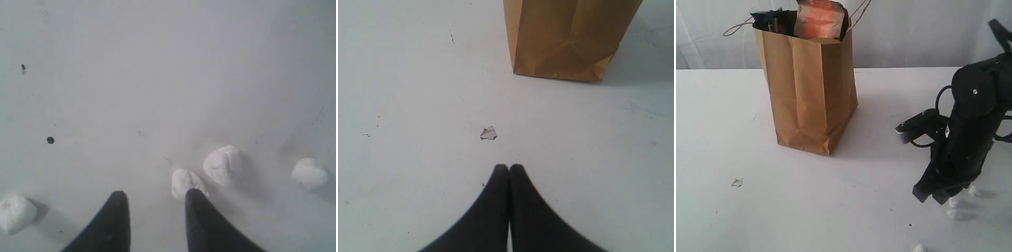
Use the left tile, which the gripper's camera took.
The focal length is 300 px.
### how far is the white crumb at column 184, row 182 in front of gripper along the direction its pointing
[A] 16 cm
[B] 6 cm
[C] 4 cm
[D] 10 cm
[B] 6 cm

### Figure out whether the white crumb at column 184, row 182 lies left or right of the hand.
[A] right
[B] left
[A] right

